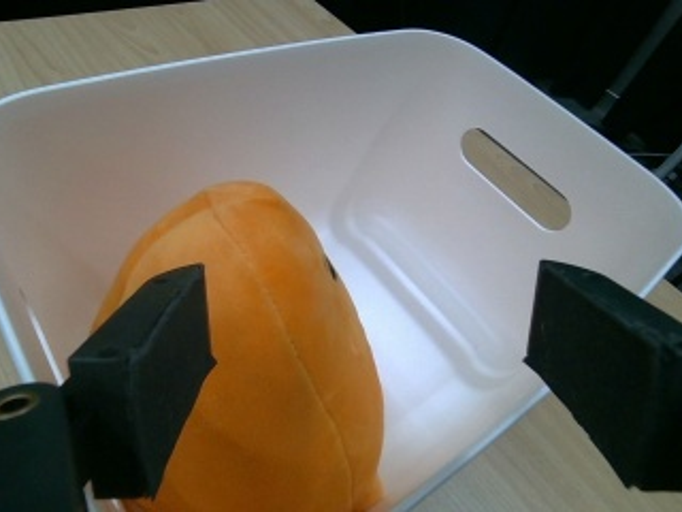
For this image, determine the depth of the plush toy at 273,353.
Answer: 13.6 centimeters
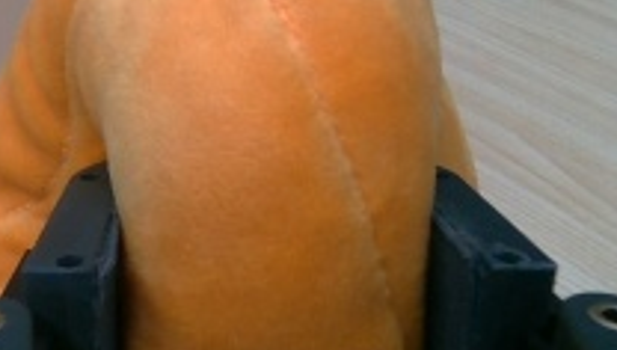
For this image, determine the depth of the point at 179,87.
Answer: 7.1 centimeters
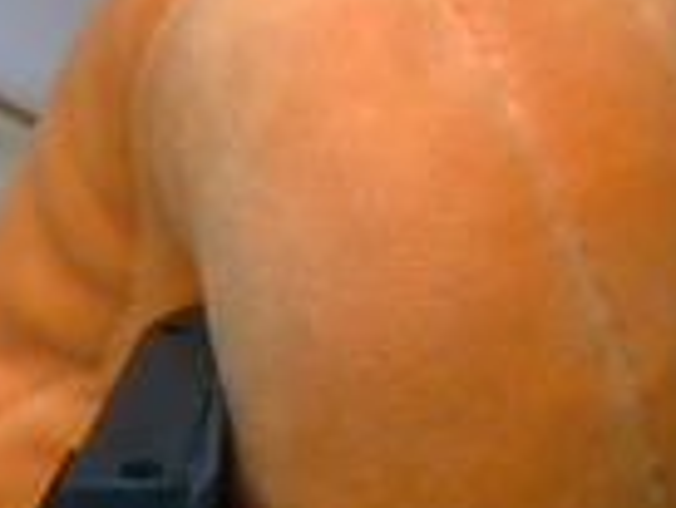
For this image, determine the depth of the point at 194,411.
Answer: 7.7 centimeters
